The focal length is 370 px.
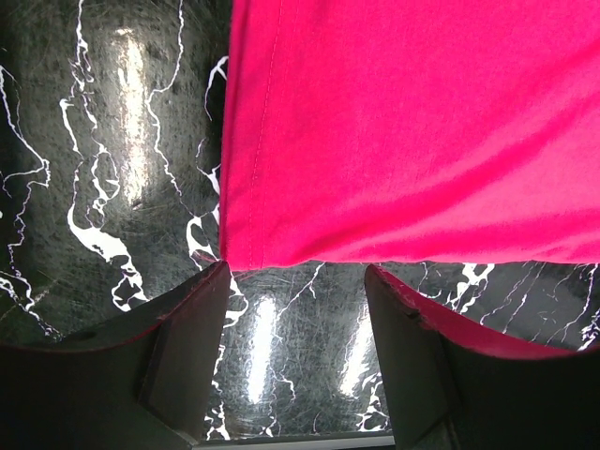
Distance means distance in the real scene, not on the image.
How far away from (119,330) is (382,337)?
3.24 inches

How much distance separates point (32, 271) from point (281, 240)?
0.128m

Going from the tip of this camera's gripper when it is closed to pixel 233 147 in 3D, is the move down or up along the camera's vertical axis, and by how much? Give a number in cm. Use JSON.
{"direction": "up", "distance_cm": 5.6}

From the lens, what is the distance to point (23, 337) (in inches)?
8.00

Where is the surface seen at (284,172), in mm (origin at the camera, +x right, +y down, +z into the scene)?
(-8, -27, 177)

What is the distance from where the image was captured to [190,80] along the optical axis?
0.500 feet

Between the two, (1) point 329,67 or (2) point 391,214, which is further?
(2) point 391,214

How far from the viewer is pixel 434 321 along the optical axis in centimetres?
8.9

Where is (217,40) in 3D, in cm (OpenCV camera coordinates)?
(-3.4, -7.6, 14.7)

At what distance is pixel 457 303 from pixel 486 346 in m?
0.190

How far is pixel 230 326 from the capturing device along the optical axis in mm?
224

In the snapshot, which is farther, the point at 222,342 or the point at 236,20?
the point at 222,342

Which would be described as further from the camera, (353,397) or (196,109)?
(353,397)

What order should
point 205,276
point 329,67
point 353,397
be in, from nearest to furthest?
1. point 205,276
2. point 329,67
3. point 353,397

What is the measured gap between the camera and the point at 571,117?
184 millimetres

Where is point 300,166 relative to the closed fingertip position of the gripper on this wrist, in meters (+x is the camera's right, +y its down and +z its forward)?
(0.001, -0.049, 0.027)

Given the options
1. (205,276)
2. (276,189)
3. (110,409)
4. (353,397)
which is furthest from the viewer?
(353,397)

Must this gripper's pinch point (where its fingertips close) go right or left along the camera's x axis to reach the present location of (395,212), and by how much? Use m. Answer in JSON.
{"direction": "right", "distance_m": 0.052}

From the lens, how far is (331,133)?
0.171 m

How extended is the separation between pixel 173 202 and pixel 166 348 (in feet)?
0.350

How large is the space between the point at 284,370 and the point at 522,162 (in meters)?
0.196

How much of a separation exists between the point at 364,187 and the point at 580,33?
0.119 meters

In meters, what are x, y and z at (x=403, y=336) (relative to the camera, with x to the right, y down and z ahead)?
(0.028, 0.029, 0.099)

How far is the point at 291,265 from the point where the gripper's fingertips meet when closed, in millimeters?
59

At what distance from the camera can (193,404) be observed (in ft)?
0.351

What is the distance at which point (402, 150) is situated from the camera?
0.181 meters

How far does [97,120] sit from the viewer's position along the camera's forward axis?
0.154m
